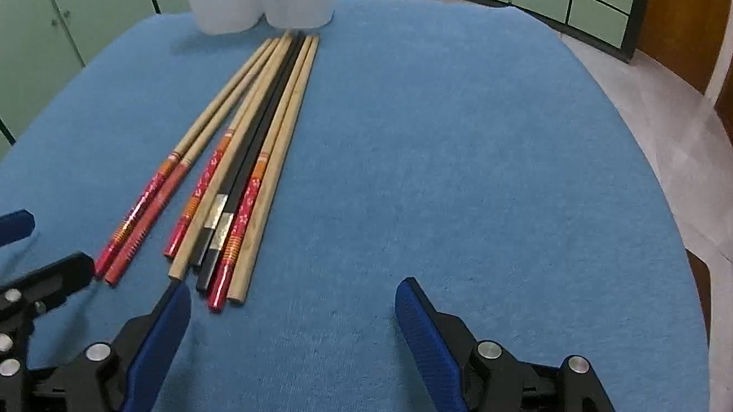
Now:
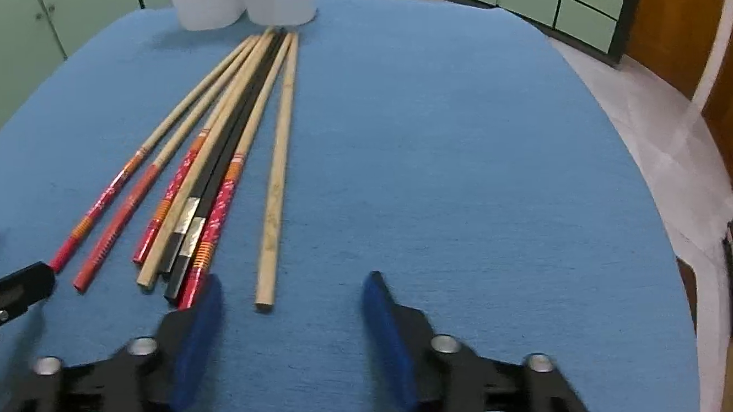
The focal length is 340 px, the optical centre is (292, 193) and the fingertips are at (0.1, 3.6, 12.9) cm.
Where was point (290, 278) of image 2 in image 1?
[315, 270]
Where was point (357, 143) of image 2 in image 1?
[378, 142]
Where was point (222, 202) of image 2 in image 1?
[249, 198]
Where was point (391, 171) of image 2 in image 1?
[411, 168]
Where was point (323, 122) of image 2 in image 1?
[345, 122]
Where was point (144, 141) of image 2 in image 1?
[177, 142]
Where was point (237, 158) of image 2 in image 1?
[262, 157]
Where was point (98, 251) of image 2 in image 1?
[130, 246]
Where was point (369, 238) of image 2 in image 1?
[391, 232]
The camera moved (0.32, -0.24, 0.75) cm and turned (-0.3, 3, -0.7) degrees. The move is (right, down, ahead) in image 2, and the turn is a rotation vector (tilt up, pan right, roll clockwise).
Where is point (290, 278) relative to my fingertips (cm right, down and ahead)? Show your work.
In image 1: (315, 270)
Lens distortion: small
Corrected for the turn = (315, 270) rotated by (0.3, -3, 0.7) degrees = (296, 268)
Disparity in y = 268 - 278 = -10 px
Pixels from centre = 268 - 193 = 75 px
Depth = (focal length * move down - pixels from centre * move ahead) / disparity = (340 * (-0.24) - 75 * 0.75) / (-10) = (-81.6 - 56.25) / (-10) = -137.85 / (-10) = 13.8 cm
Right of the camera = (x - centre x) * depth / focal length = (290 - 292) * 13.8 / 340 = -0.1 cm
Down from the camera = (y - centre y) * depth / focal length = (278 - 193) * 13.8 / 340 = 3.5 cm
Offset = (right, down, depth) - fingertips = (-0.1, 3.5, 13.8) - (0.1, 3.6, 12.9) = (-0.2, -0.1, 0.9) cm
Is that point where the fingertips would close? maybe
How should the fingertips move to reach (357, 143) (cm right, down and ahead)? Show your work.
In image 1: (378, 142)
Lens distortion: small
Corrected for the turn = (378, 142) rotated by (0.3, -3, 0.7) degrees = (360, 142)
Disparity in x = 360 - 357 = 3 px, too small to triangulate
Estimated depth: about 17.6 cm
Right of the camera = (x - centre x) * depth / focal length = (357 - 292) * 17.6 / 340 = 3.4 cm
Down from the camera = (y - centre y) * depth / focal length = (143 - 193) * 17.6 / 340 = -2.6 cm
Offset = (right, down, depth) - fingertips = (3.4, -2.6, 17.6) - (0.1, 3.6, 12.9) = (3.3, -6.2, 4.7) cm
Is that point where the fingertips would close? no
